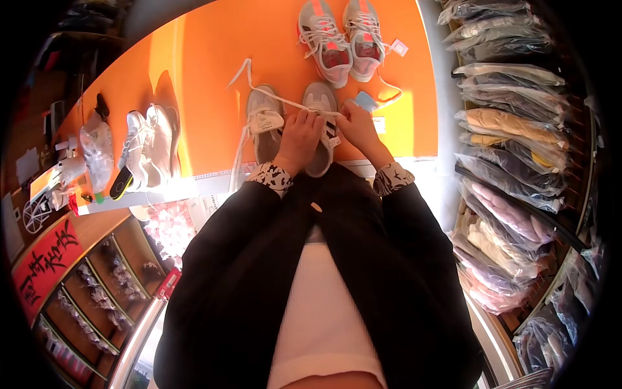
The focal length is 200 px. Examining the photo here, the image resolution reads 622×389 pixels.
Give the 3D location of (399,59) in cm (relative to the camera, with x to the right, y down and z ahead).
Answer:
(26.8, -40.3, 42.3)

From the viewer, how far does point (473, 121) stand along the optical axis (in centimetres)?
91.6

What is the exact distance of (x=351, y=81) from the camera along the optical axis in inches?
17.66

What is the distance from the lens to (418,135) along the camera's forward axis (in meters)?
0.51

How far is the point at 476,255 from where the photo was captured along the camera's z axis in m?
1.04

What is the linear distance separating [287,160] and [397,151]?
1.120 feet

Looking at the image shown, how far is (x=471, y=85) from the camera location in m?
0.81

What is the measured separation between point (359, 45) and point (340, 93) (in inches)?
5.83

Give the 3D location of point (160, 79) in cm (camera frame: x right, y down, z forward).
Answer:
(-47.7, -38.7, 42.4)

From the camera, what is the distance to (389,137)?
510 millimetres

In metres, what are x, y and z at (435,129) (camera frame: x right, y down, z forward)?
(0.395, -0.214, 0.493)

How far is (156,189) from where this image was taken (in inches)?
18.47

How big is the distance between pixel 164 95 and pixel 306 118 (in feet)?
1.60

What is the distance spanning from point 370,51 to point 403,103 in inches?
7.06

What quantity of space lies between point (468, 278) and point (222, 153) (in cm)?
183.6

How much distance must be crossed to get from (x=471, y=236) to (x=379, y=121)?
1.42 metres

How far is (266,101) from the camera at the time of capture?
1.403 feet

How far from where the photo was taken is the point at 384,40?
0.40 m
